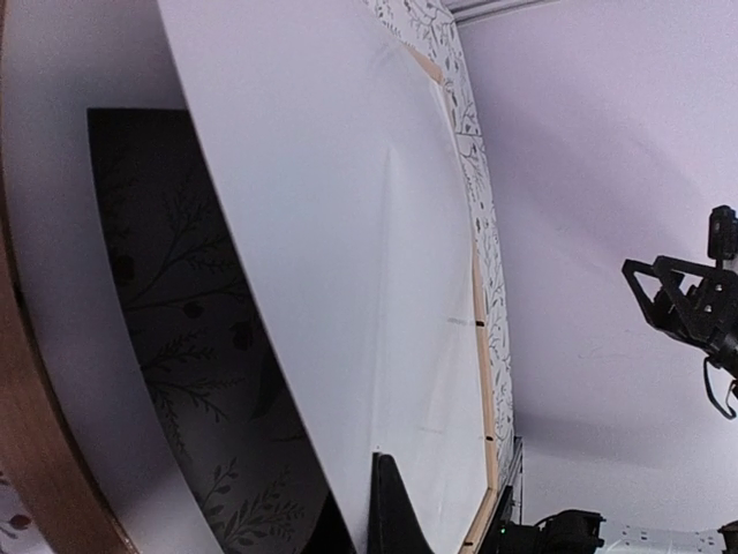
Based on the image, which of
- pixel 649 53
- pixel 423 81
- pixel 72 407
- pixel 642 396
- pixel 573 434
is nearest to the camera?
pixel 72 407

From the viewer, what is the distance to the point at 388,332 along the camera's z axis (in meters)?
0.193

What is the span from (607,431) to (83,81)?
74.4cm

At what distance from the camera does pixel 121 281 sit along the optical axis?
0.343ft

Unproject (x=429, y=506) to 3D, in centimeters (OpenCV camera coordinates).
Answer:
(4.5, 16.3, 23.8)

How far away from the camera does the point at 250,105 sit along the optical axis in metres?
0.114

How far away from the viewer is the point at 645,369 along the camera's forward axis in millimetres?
497

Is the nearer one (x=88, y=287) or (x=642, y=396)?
(x=88, y=287)

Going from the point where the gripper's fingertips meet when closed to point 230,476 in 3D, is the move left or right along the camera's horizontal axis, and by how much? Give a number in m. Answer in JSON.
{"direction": "left", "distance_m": 0.052}

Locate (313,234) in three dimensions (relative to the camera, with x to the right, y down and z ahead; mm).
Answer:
(-19, -13, 139)

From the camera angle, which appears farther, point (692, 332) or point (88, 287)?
point (692, 332)

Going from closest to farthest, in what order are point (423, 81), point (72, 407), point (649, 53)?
point (72, 407) → point (423, 81) → point (649, 53)

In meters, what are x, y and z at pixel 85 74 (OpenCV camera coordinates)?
(-0.075, -0.053, 0.078)

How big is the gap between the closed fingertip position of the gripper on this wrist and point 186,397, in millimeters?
67

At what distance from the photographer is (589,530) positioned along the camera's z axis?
0.378 meters

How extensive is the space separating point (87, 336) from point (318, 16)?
16.1 cm

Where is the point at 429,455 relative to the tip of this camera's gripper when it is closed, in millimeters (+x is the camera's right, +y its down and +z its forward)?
(42, 70, 146)

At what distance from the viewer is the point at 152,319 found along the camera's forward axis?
11.3cm

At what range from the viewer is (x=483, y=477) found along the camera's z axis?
35.3cm

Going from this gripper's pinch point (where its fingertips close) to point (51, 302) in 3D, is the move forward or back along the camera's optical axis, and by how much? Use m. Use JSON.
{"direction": "back", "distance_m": 0.023}

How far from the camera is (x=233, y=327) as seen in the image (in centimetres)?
14.2

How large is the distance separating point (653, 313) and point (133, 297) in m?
0.448

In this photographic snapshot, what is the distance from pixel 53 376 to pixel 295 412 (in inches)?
4.41

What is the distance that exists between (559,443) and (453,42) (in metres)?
0.665

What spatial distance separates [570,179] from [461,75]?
220 mm

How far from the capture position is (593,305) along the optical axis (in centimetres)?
52.9

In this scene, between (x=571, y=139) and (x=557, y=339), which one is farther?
(x=557, y=339)
